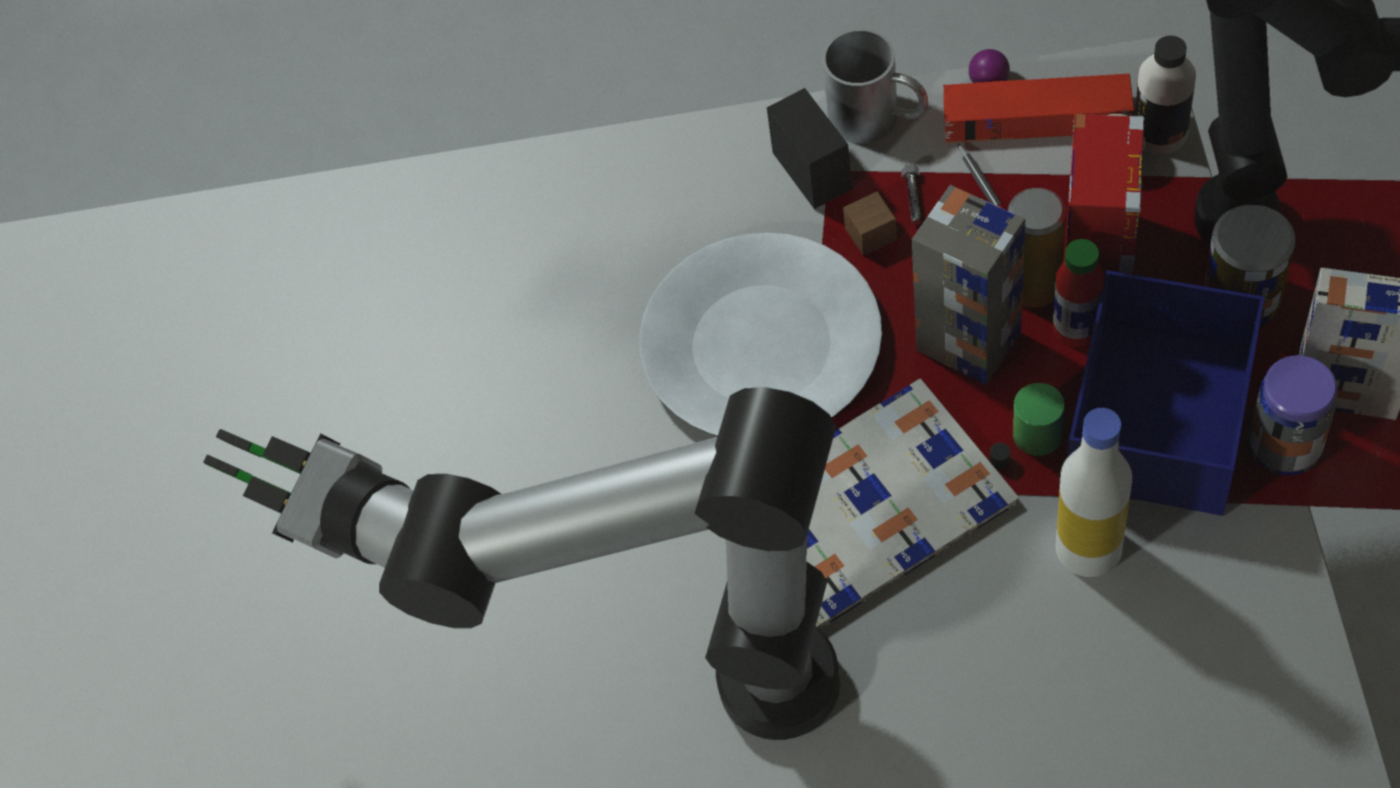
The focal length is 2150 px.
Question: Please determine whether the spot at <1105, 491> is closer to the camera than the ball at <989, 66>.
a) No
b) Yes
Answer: b) Yes

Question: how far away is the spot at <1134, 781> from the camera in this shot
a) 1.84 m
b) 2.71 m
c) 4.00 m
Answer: a) 1.84 m

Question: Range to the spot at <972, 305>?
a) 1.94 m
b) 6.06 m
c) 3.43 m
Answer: a) 1.94 m

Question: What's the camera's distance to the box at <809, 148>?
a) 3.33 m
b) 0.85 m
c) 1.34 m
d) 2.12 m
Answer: d) 2.12 m

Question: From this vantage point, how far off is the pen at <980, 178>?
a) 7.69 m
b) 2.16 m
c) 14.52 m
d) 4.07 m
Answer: b) 2.16 m

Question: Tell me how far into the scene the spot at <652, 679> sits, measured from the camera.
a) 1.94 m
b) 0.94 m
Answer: a) 1.94 m

